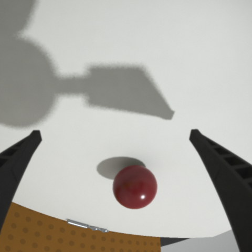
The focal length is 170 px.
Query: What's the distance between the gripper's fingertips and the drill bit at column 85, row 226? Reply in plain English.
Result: Measured at the fingertips, my distance to the drill bit at column 85, row 226 is 26.7 cm.
